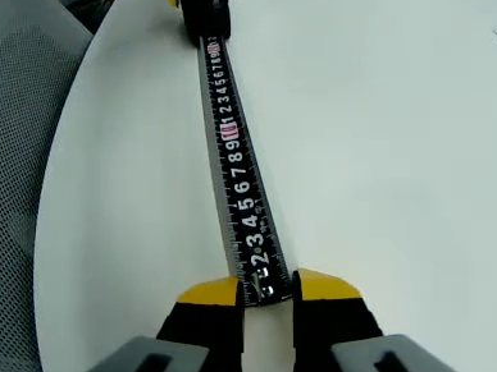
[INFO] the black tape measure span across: 0.026 m
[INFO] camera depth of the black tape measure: 0.127 m
